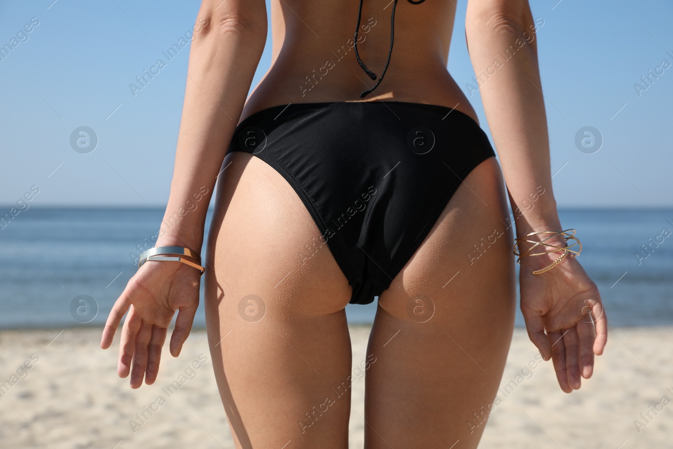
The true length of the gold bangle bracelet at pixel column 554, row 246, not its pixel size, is 70 millimeters.
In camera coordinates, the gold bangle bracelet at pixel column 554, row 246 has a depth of 691 millimeters.
